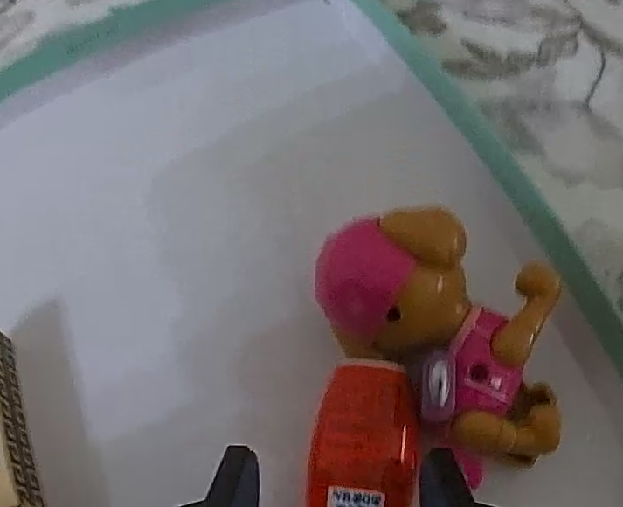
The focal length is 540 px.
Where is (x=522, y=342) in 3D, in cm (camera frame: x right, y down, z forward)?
(5.3, 2.1, 12.6)

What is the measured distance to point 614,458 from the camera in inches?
5.25

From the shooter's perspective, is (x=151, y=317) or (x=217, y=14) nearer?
(x=151, y=317)

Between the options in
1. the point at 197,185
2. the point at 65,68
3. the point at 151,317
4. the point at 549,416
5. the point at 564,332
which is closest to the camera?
the point at 549,416

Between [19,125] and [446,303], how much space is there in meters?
0.217

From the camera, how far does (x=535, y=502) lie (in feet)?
0.429

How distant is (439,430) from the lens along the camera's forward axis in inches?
5.08

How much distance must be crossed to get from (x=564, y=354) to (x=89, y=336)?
15.6 cm

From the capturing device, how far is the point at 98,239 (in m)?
0.191

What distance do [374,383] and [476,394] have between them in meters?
0.026

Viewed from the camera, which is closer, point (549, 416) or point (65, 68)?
point (549, 416)

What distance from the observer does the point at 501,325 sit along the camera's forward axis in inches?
5.15

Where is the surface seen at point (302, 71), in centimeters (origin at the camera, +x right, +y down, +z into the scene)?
(-0.4, -7.9, 22.4)

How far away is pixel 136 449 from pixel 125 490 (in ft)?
0.044

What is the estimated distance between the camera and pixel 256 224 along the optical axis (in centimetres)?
18.6

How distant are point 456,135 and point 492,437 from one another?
0.107m

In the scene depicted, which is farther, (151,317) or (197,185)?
(197,185)

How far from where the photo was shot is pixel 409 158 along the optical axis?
0.194 m

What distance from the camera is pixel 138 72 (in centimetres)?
23.6

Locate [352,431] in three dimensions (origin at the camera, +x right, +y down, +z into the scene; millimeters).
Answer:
(10, 43, 126)

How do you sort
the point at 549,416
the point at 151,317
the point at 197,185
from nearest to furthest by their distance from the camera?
the point at 549,416 → the point at 151,317 → the point at 197,185

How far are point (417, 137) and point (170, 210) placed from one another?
9.6cm

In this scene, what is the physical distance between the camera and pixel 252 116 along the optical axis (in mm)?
213
